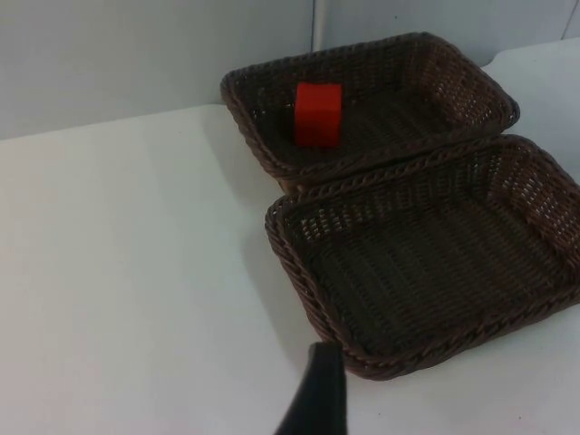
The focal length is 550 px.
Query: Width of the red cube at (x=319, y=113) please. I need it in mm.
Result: That'd be about 49 mm.
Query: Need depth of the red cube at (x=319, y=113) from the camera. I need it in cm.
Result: Roughly 59 cm from the viewpoint.
